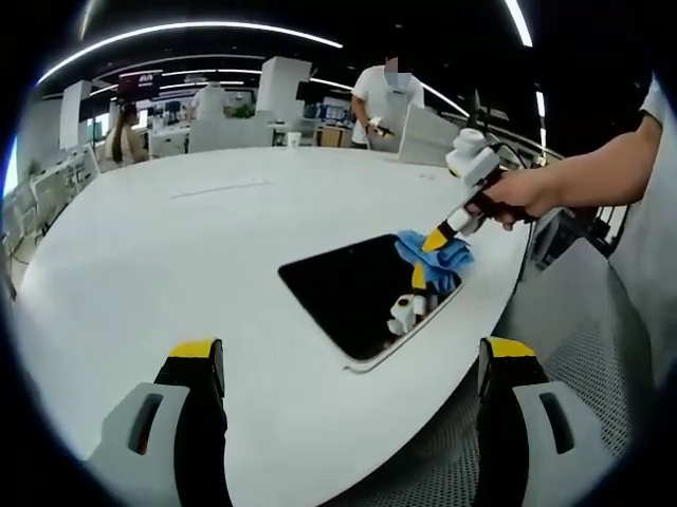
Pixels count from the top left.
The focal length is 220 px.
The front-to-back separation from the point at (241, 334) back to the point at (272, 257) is 115 millimeters.
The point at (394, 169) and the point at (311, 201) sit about 685 millimeters from each other.
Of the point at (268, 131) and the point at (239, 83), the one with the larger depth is the point at (239, 83).
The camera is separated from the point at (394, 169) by 1053 millimeters.
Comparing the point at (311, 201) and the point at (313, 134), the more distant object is the point at (313, 134).
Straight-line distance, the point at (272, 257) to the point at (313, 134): 4012 millimeters.
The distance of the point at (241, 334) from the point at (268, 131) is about 1308 millimeters.
